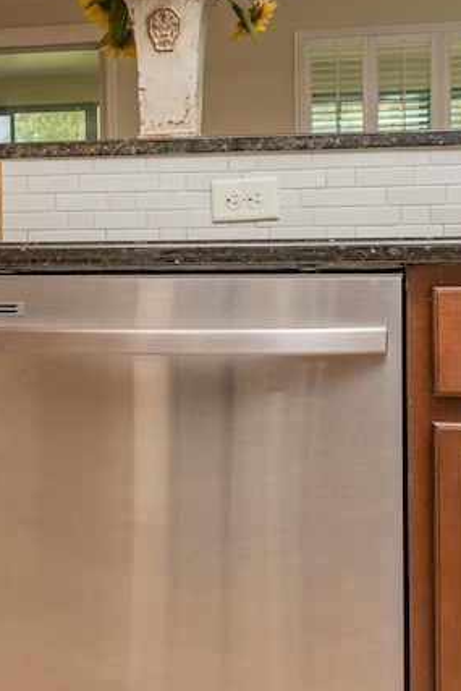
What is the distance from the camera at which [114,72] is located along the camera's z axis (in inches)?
269

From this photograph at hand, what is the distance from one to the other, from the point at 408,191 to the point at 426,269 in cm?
56

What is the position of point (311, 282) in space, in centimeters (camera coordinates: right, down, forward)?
(10, -8, 116)

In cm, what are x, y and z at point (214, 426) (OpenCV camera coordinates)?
(-2, 10, 118)

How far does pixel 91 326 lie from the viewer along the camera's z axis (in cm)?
118

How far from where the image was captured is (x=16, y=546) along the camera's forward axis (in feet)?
4.01

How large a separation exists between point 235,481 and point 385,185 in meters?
0.72

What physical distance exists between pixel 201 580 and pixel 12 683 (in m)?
0.29

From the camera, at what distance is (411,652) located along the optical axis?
1.20m

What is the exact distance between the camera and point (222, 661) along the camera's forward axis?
1208 mm

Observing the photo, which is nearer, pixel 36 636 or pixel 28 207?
pixel 36 636

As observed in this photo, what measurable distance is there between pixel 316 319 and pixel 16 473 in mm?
424

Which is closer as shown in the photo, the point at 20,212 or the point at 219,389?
the point at 219,389

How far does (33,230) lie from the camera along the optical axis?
170 centimetres

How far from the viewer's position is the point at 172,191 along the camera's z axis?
167 cm

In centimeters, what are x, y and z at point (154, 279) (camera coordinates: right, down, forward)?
(-9, -8, 117)

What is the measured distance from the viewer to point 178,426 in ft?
3.88

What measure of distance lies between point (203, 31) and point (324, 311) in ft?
2.48

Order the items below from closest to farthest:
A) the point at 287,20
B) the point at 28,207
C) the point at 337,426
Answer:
1. the point at 337,426
2. the point at 28,207
3. the point at 287,20

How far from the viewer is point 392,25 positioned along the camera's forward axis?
672 centimetres

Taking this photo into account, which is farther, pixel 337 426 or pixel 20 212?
pixel 20 212

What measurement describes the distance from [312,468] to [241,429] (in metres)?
0.10

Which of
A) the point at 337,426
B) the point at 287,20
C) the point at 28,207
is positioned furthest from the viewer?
the point at 287,20
